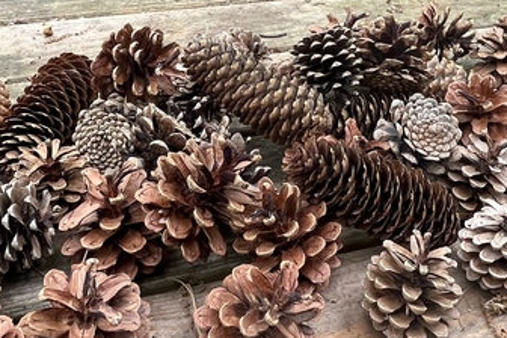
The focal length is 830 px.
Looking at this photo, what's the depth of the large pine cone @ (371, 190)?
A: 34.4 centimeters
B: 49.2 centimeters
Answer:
B
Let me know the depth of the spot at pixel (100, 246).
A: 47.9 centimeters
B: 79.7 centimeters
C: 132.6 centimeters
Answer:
A
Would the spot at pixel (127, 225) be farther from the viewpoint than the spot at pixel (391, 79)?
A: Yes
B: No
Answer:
B
